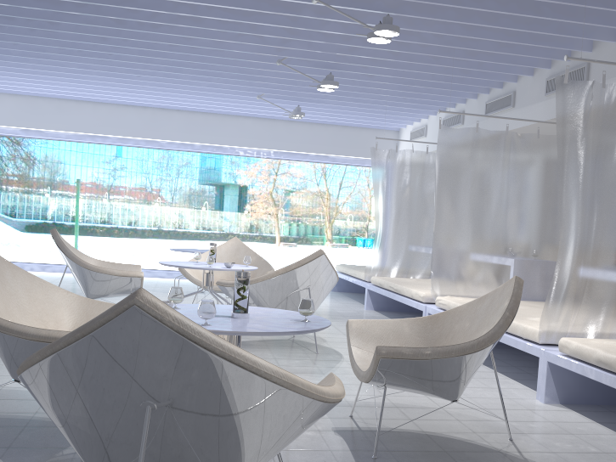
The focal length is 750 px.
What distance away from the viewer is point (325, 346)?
576 cm

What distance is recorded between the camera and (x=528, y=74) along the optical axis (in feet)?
23.0

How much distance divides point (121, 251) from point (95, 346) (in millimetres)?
11240

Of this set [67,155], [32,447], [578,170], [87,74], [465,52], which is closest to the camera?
[32,447]

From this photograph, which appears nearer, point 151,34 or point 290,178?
point 151,34

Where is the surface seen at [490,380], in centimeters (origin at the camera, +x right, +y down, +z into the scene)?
(118, 97, 479)

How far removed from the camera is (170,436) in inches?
73.0

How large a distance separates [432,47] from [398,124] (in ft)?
15.3

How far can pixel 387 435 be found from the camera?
3.36m

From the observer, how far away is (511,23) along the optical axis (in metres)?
5.50

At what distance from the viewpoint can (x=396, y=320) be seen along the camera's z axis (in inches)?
148

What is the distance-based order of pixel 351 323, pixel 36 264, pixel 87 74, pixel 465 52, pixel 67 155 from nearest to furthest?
1. pixel 351 323
2. pixel 465 52
3. pixel 87 74
4. pixel 36 264
5. pixel 67 155

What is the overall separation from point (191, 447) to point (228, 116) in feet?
31.4

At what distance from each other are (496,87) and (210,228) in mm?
6463

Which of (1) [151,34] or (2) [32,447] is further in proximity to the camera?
(1) [151,34]

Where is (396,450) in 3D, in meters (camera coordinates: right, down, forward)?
(0.37, 0.93, 3.13)

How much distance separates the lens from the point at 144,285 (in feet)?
32.1

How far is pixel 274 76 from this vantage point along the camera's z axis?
8048 millimetres

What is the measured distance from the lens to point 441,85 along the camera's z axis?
7966mm

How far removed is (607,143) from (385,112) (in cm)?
586

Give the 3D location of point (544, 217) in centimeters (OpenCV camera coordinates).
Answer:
(209, -12, 661)

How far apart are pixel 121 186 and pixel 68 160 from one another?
0.94 metres
